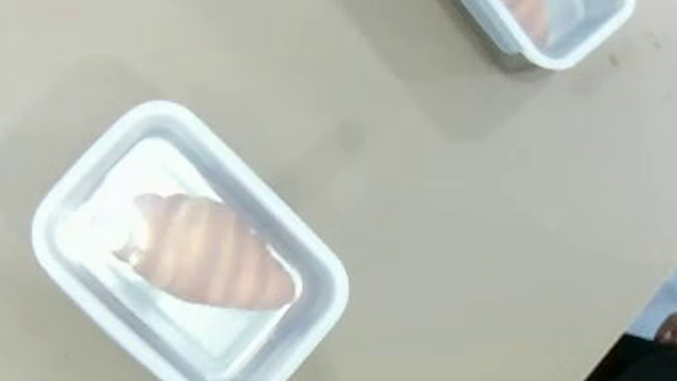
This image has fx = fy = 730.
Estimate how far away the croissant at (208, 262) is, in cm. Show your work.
True size ≈ 6.6 cm
Endpoints: (194, 301), (229, 207)
Size in the image = √((229 - 194)² + (301 - 207)²) = 100 px
Depth = focal length × true size / size in the image = 730 × 6.6 / 100 = 48.2 cm
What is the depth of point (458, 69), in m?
0.571
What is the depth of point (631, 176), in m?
0.647
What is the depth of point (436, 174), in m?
0.568
